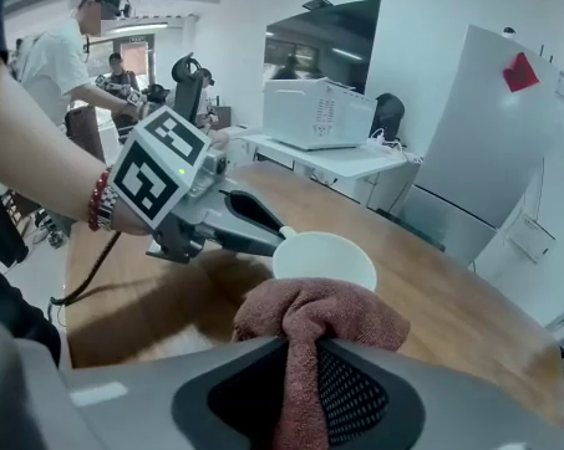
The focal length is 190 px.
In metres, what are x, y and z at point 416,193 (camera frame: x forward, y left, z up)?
(0.839, -0.699, 0.183)

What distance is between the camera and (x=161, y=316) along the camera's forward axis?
200 millimetres

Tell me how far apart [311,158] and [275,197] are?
299 mm

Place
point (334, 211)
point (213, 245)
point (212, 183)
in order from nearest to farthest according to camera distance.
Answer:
point (212, 183), point (213, 245), point (334, 211)

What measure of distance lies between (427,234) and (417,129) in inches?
33.18

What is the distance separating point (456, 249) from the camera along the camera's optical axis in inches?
30.41

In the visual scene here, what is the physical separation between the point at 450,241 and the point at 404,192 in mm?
398

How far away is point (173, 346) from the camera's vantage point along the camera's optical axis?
172 millimetres

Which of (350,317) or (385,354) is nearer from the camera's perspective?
(385,354)

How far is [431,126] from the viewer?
1.036 meters

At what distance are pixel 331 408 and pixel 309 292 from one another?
0.221 ft

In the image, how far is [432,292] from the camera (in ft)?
0.789

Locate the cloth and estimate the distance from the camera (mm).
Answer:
[313, 342], 91 mm

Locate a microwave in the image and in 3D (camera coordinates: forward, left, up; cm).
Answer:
(319, 111), at (61.6, -12.4, 41.1)

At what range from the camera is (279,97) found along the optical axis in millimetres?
679

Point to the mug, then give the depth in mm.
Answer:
(325, 262), 153 mm

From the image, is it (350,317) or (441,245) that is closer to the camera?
(350,317)

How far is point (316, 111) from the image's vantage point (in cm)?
61.2

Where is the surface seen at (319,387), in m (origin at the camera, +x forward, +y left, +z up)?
(0.084, -0.019, -0.094)

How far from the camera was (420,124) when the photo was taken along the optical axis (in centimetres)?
109.8
